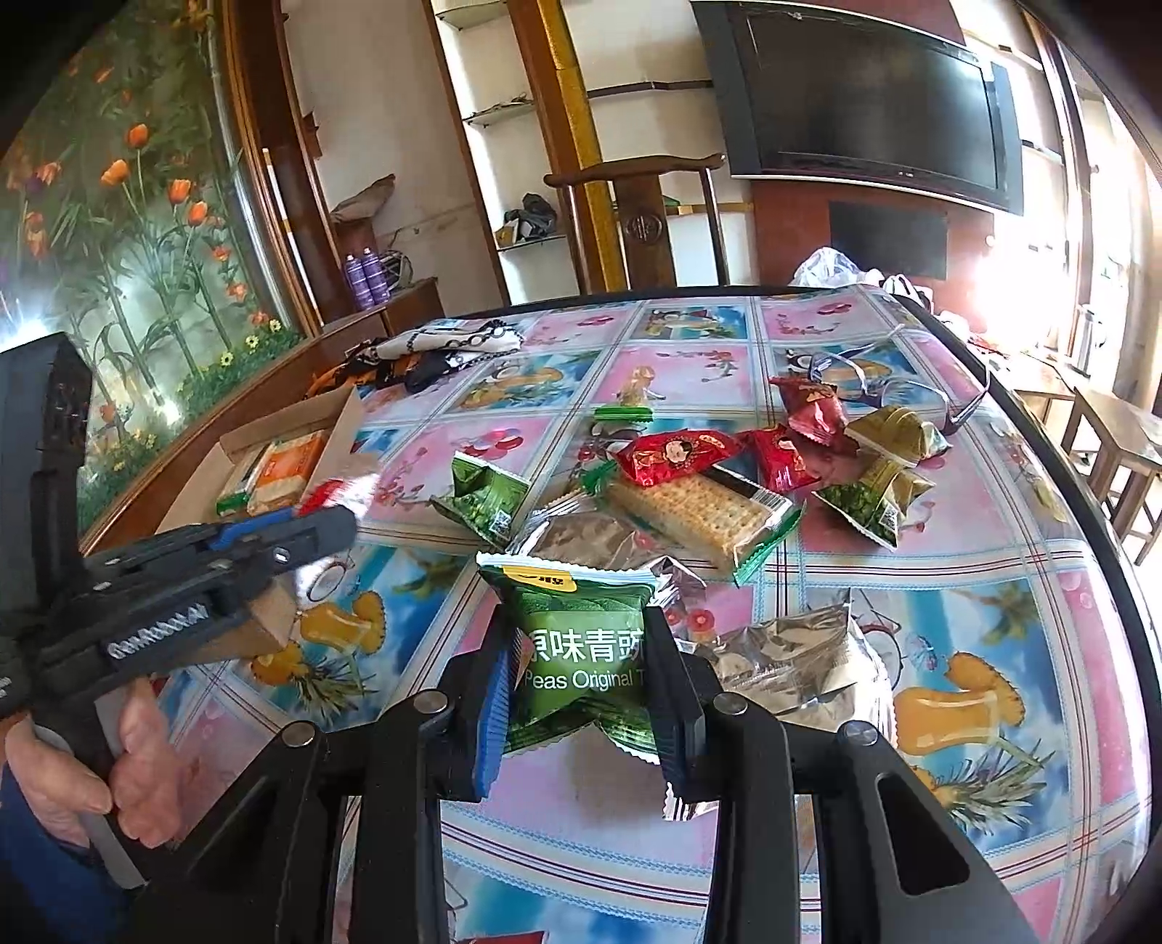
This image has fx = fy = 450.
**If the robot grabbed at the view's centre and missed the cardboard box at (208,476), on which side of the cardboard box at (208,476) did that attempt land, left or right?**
right

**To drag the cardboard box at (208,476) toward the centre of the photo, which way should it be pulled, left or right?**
right

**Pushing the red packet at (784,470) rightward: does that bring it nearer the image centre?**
no

